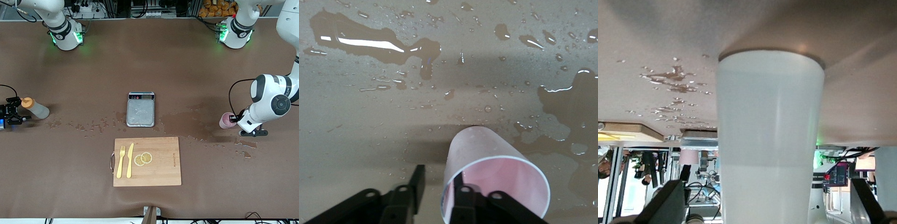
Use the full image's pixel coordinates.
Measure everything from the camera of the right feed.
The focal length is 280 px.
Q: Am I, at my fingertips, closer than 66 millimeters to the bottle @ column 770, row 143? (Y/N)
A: Y.
